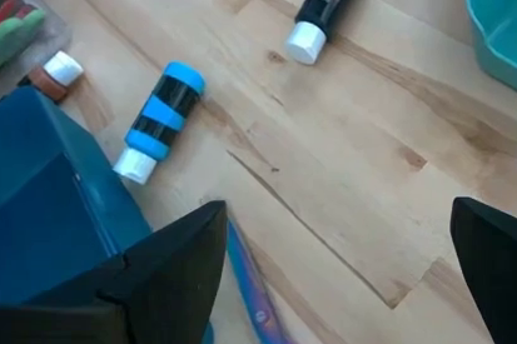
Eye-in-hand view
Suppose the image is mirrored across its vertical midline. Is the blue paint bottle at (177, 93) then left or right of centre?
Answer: Right.
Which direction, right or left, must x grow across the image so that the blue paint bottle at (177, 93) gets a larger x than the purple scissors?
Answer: Left.
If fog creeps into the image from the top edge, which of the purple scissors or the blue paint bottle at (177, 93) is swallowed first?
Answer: The blue paint bottle.
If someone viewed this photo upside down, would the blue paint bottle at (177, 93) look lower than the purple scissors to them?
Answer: Yes.
